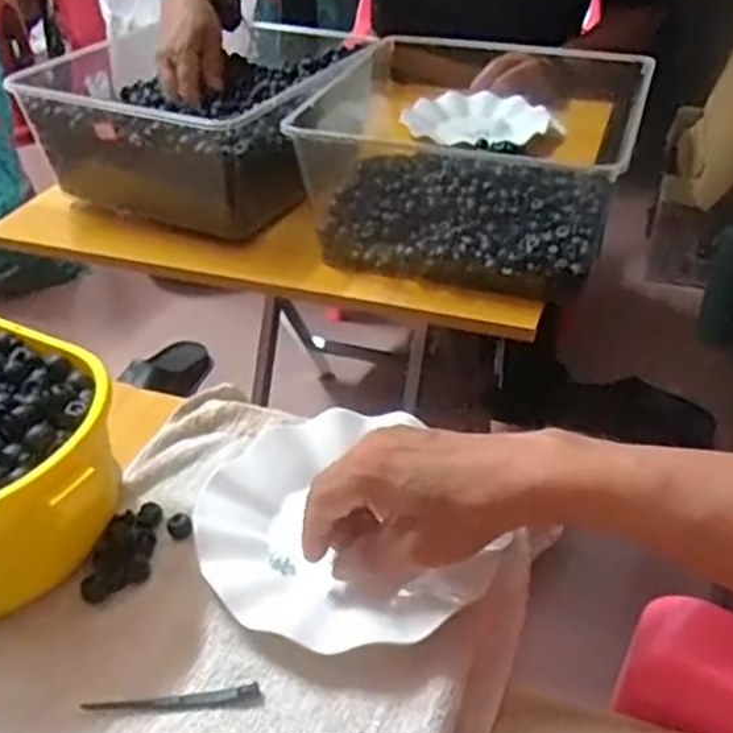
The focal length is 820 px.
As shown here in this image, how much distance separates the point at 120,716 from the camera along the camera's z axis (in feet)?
1.39

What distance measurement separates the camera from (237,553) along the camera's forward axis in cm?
49.1

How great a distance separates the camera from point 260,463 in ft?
1.82

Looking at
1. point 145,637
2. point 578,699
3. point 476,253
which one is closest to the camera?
point 145,637

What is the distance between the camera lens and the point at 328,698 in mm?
429

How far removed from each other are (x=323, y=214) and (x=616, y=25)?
1068 millimetres

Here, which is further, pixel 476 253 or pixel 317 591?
pixel 476 253

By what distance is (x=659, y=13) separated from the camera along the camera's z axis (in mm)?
1569

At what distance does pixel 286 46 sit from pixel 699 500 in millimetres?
765

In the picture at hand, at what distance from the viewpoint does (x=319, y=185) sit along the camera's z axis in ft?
2.76

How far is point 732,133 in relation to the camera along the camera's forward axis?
152.3cm

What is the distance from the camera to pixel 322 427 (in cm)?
57.0

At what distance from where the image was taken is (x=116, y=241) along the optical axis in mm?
856

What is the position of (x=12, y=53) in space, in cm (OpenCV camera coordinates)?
(-111.9, -99.0, 255.9)

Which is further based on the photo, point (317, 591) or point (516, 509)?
point (317, 591)

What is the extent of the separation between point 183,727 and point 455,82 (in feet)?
3.45

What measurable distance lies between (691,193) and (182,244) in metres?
1.16

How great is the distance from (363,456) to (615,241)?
4.682ft

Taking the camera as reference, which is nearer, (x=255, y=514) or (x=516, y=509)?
(x=516, y=509)

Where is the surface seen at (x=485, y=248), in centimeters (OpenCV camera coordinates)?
(11.1, -10.9, 75.2)

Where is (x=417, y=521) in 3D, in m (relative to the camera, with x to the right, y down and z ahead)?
(0.027, 0.081, 0.428)

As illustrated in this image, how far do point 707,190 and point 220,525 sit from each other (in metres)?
1.39

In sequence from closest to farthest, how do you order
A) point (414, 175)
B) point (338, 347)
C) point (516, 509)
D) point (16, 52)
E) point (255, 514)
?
point (516, 509)
point (255, 514)
point (414, 175)
point (338, 347)
point (16, 52)
